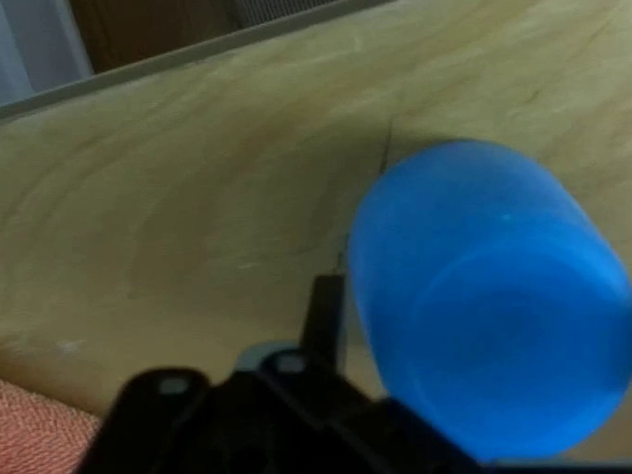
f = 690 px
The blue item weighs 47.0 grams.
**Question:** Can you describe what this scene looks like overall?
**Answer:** A blue cup sits on a pale, wood-patterned surface, with its closed end towards the camera. Dark gripper parts reach in from the bottom edge, and a bit of reddish, textured fabric shows in the lower left corner. Beyond the edge of the surface, the background is dim and blurry.

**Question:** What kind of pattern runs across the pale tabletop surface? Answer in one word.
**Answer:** Woodgrain

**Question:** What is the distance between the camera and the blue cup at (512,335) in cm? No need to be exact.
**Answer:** approximately 14 cm

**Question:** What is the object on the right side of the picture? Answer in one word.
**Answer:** Cup

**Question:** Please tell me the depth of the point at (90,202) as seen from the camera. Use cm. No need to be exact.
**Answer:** approximately 23 cm

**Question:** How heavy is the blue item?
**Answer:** 47.0 grams

